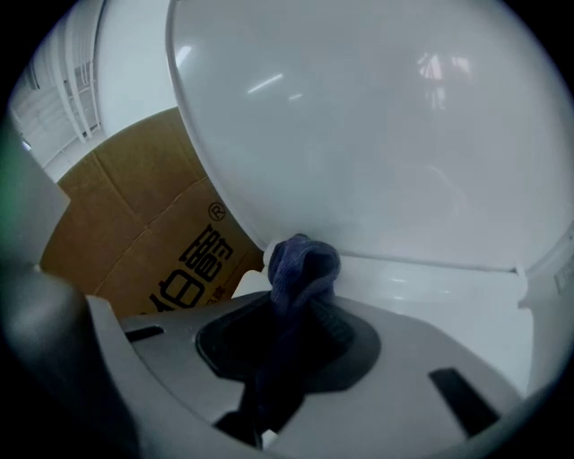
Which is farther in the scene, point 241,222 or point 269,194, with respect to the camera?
point 241,222

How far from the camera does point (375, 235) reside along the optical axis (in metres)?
0.11

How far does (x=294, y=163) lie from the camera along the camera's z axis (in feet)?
0.31

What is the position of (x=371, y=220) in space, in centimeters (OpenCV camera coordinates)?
(6.6, -0.5, 10.1)

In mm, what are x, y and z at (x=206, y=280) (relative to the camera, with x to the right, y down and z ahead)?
(-156, 100, 222)

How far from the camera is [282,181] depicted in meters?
0.11

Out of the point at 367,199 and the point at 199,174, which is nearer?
the point at 367,199

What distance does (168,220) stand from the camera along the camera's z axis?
164mm

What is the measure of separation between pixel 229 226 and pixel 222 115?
0.21 metres

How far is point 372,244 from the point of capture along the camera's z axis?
115 millimetres

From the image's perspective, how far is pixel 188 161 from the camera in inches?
6.27

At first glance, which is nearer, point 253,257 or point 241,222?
point 241,222

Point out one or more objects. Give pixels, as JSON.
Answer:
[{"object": "dark blue cloth", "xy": [302, 264]}]

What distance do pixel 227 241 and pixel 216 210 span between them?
0.219 feet

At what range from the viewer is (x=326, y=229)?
12.7 centimetres

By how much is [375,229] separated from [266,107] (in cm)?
12.3

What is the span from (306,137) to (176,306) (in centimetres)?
29.2

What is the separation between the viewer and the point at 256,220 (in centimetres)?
15.6
